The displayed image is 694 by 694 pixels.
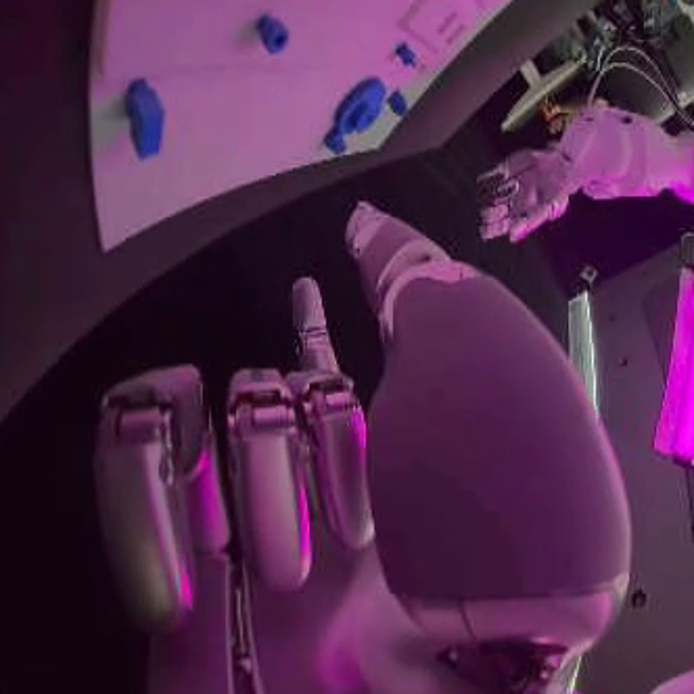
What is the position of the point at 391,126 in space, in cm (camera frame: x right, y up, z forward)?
(6.0, 26.0, 36.3)

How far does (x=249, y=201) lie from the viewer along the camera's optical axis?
28.9 centimetres

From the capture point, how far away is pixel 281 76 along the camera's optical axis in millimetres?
156

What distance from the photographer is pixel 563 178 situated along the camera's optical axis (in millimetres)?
282

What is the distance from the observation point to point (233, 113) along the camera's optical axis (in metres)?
0.16

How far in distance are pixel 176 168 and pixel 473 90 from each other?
57.2 centimetres

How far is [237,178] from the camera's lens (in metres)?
0.22

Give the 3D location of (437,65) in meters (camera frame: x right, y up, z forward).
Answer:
(0.105, 0.284, 0.274)

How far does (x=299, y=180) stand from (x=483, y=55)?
331 millimetres

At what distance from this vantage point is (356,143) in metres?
0.34

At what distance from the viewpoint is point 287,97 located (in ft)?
0.59

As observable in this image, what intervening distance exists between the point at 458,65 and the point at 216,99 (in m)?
0.36

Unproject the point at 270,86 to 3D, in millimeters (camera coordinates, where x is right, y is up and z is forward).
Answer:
(-56, 139, 158)

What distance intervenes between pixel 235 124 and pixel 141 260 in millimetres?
125

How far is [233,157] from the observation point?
0.647ft

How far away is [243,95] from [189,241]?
0.479 ft

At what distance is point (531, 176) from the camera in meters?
0.31

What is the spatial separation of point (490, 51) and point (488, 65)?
0.205 ft
